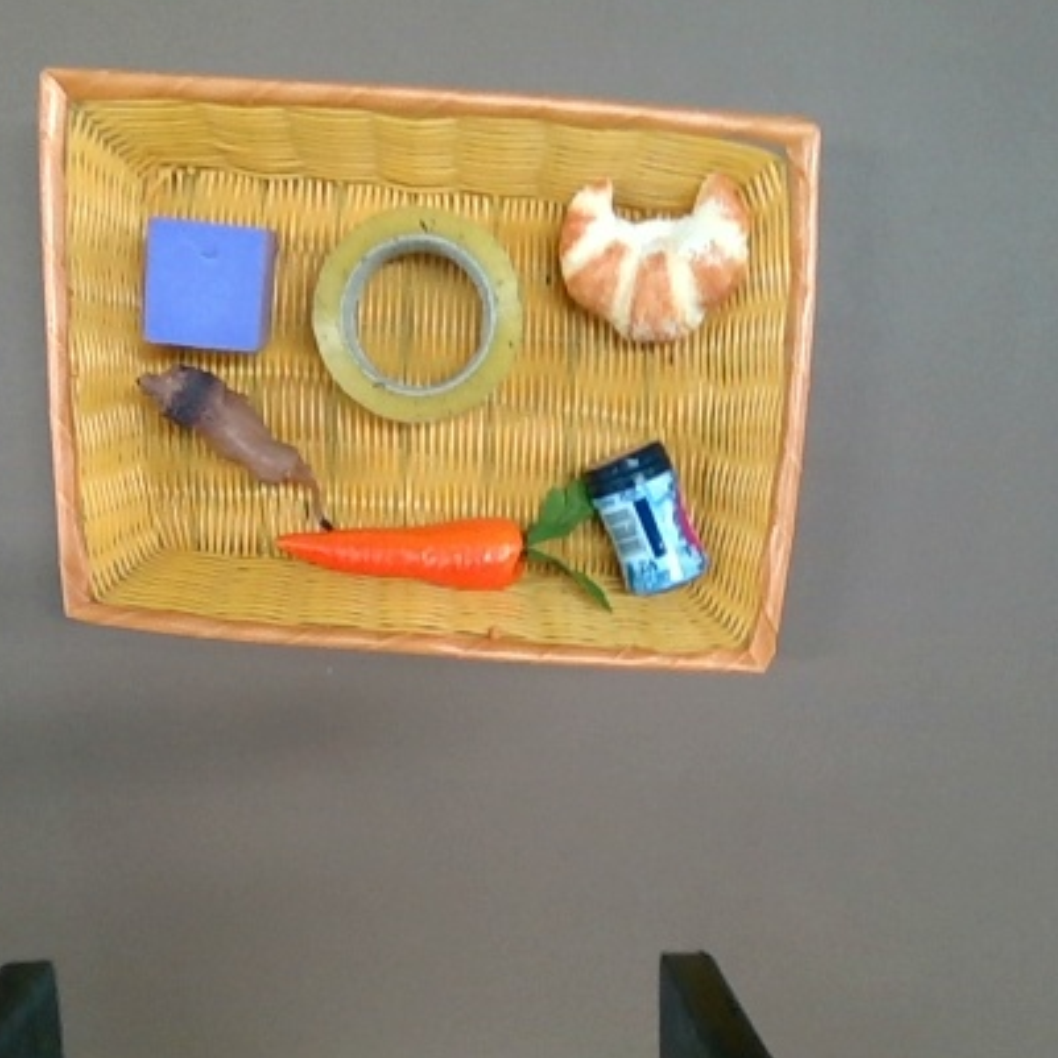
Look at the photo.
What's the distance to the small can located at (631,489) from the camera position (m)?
About 0.558 m.
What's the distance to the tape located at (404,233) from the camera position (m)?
About 0.533 m.
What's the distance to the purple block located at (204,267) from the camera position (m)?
About 0.519 m.
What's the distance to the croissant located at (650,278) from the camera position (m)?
About 0.530 m.
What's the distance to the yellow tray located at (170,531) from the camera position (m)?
About 0.607 m.
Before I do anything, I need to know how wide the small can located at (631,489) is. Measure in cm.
Approximately 4.3 cm.
